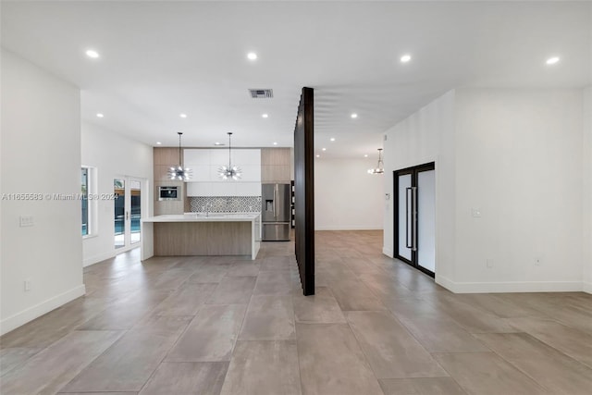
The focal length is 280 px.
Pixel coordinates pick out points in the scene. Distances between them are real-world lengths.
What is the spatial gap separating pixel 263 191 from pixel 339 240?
2997mm

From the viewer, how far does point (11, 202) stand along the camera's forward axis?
3.05 m

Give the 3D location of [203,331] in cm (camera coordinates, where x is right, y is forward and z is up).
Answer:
(-98, 291, -142)

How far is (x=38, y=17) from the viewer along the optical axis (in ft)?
8.07

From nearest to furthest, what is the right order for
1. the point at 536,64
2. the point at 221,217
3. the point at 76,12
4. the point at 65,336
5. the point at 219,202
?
1. the point at 76,12
2. the point at 65,336
3. the point at 536,64
4. the point at 221,217
5. the point at 219,202

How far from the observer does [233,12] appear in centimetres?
241

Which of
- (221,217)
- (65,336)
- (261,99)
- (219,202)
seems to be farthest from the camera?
(219,202)

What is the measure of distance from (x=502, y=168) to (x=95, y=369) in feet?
17.9

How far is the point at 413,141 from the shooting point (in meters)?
5.46

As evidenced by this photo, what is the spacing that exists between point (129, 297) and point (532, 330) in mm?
4983

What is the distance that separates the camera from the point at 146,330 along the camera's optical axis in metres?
2.93

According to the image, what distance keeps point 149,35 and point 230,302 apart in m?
3.22

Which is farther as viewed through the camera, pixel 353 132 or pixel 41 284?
pixel 353 132

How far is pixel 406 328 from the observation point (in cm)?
297

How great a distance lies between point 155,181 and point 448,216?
26.6ft

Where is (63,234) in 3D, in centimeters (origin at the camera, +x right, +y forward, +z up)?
(-315, 373, -50)

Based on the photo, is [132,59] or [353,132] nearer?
[132,59]

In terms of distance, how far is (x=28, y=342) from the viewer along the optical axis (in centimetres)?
270

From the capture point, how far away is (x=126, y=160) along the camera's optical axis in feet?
23.7

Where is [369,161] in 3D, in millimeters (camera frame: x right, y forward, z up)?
(3159, 11828, 1550)

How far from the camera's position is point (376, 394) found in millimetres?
1964

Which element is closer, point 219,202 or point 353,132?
point 353,132

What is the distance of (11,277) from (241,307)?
2.54 meters
